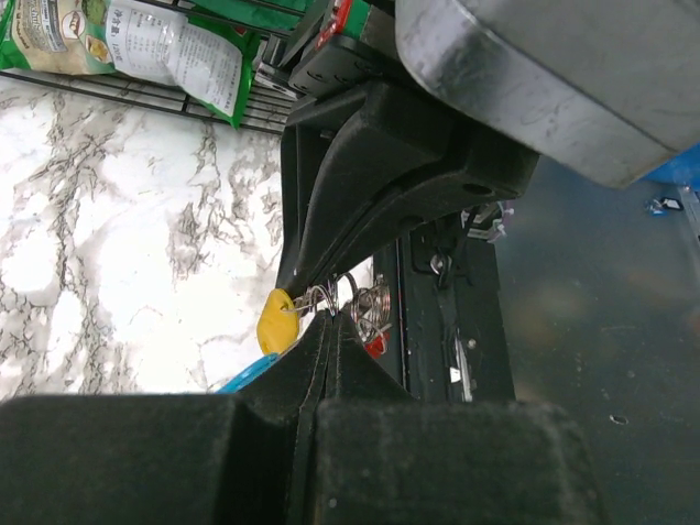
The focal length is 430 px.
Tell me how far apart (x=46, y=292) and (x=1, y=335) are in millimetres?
48

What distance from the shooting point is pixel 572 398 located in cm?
48.6

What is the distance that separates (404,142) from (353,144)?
0.014 meters

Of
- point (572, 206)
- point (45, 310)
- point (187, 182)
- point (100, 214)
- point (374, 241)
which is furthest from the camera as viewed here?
point (572, 206)

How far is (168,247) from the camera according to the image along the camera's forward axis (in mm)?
441

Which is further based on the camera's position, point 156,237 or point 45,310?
point 156,237

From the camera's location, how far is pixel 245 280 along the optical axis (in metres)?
0.447

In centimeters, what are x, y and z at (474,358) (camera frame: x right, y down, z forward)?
(13.9, 10.6, 47.5)

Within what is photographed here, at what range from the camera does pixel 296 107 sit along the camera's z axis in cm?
16.8

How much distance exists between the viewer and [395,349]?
464 mm

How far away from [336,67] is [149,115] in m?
0.483

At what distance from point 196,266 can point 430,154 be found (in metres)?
0.383

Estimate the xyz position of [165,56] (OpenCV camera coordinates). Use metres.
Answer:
(-0.186, -0.208, 0.435)

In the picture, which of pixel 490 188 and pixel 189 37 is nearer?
pixel 490 188

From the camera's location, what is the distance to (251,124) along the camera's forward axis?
1.760ft

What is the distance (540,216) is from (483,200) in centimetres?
53.5

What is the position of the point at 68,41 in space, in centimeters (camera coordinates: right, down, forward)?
(-28.7, -22.6, 43.9)

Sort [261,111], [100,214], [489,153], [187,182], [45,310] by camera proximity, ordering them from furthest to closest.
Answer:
1. [261,111]
2. [187,182]
3. [100,214]
4. [45,310]
5. [489,153]

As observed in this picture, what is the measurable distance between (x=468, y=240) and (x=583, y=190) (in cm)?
24.4

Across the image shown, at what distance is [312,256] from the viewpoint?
0.519ft

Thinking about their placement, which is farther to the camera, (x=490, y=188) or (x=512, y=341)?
(x=512, y=341)

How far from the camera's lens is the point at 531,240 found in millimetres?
576

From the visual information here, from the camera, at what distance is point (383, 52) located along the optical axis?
90 millimetres
